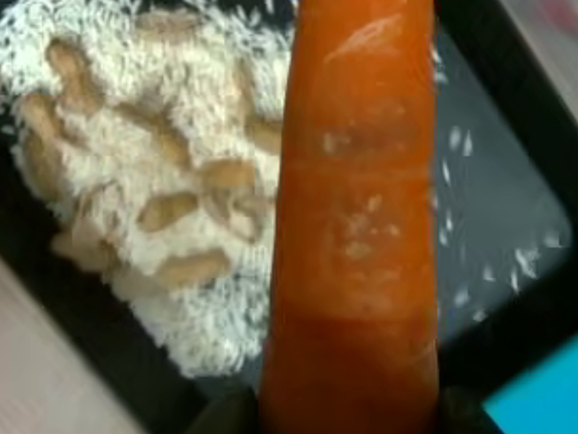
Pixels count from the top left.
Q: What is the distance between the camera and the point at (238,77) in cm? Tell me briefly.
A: Its depth is about 23.4 cm.
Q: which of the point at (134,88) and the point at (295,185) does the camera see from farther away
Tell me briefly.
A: My answer is the point at (134,88).
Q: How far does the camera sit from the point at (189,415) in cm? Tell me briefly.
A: That's 25.4 cm.
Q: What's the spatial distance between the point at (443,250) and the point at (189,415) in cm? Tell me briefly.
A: About 12.2 cm.
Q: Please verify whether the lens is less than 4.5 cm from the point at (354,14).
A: No
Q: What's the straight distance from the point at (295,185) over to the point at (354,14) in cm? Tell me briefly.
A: Somewhere around 2.6 cm.
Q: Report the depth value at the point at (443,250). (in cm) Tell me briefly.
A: It's roughly 24.9 cm from the lens.
